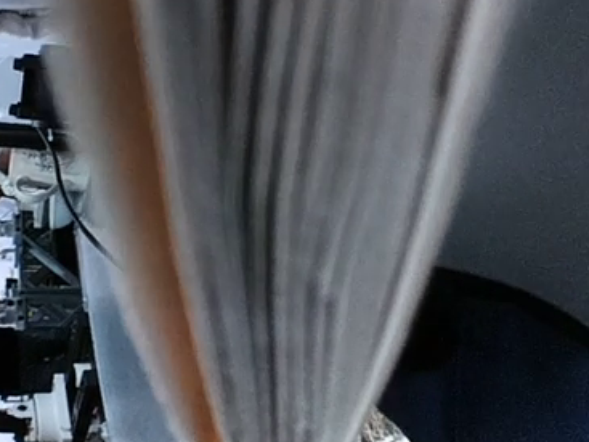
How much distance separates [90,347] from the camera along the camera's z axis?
0.903 metres

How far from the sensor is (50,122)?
52.3cm

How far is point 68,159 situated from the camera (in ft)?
2.842

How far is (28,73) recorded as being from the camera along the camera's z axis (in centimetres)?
49.4

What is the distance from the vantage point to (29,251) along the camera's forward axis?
346.8 cm

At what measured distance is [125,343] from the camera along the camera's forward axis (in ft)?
2.120
